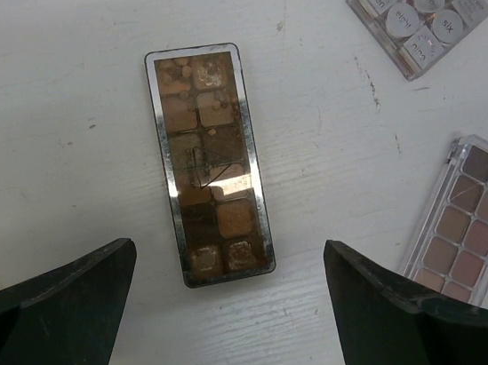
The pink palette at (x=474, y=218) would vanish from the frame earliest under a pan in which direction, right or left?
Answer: Left.
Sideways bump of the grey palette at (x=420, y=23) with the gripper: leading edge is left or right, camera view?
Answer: Right.
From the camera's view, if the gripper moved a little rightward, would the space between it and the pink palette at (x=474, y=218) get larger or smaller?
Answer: Smaller.
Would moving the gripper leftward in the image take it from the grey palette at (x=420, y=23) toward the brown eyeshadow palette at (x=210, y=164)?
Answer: Yes.
